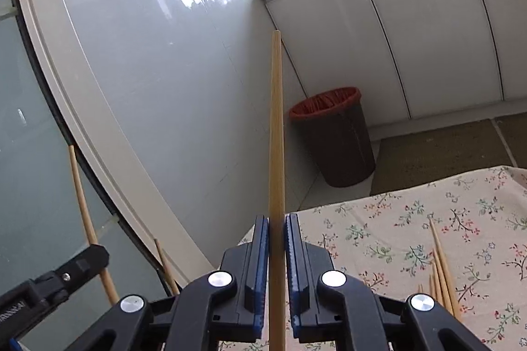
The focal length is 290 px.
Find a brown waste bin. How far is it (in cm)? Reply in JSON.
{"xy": [329, 119], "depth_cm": 87.1}
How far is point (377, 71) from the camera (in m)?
0.995
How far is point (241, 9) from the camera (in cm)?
90.5
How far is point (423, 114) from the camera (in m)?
1.010
